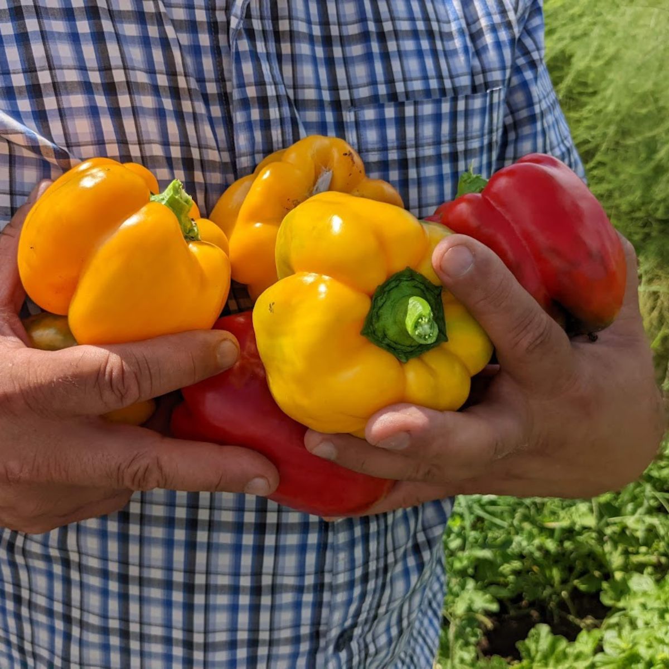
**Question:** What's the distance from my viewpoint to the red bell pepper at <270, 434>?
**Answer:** 19.0 inches

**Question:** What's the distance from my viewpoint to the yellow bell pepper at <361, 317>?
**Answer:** 17.5 inches

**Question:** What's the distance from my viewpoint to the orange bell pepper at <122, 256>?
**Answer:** 17.2 inches

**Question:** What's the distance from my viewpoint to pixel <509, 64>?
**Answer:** 22.6 inches

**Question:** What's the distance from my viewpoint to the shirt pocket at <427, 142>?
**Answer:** 22.1 inches

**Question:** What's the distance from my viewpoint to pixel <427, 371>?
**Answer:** 17.5 inches

